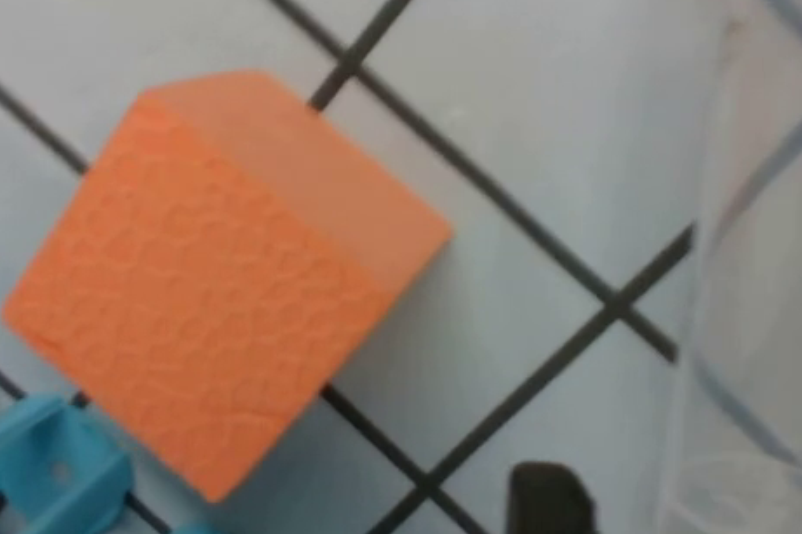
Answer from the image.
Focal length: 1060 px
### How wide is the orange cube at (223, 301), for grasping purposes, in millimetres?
37 mm

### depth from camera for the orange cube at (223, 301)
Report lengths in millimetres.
124 mm

